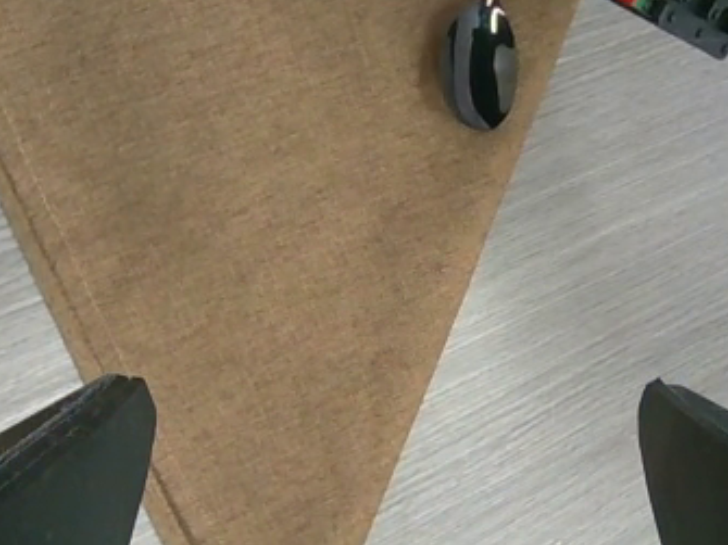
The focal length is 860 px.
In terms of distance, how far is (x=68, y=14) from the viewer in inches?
11.70

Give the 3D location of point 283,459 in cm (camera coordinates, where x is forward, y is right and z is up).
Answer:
(35.0, -3.2, -7.7)

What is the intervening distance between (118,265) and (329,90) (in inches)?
4.12

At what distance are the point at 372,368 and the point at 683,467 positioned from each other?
0.786ft

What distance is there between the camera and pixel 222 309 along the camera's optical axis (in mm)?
332

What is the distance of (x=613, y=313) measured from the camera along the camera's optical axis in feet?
1.346

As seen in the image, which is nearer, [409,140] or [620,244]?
[409,140]

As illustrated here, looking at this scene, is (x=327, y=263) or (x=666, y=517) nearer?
(x=666, y=517)

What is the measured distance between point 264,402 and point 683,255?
22.5cm

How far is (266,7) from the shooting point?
0.323m

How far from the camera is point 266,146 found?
330mm

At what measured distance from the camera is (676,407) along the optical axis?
12.7cm

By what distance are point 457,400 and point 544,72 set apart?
15.1 cm

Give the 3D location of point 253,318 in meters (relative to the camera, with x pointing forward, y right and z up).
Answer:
(0.337, -0.043, -0.018)

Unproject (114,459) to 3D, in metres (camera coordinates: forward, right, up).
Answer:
(0.130, -0.037, -0.028)

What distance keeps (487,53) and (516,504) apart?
21.0cm

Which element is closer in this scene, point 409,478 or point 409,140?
point 409,140

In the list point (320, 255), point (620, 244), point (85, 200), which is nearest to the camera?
point (85, 200)

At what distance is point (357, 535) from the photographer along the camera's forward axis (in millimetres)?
366

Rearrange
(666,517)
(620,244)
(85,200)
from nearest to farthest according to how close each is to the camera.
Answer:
(666,517)
(85,200)
(620,244)

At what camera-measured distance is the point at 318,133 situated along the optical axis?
0.338 metres

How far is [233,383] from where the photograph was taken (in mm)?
338

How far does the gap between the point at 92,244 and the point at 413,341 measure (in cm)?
13.5
